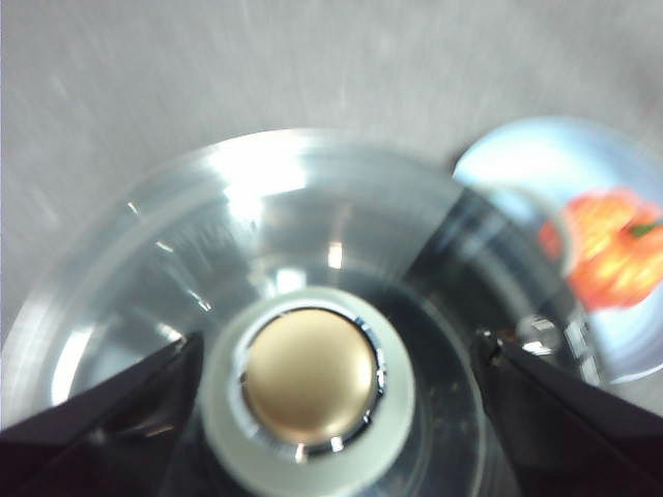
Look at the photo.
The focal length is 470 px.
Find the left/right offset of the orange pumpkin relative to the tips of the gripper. right 18.5 centimetres
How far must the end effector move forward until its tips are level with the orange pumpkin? approximately 18.7 centimetres
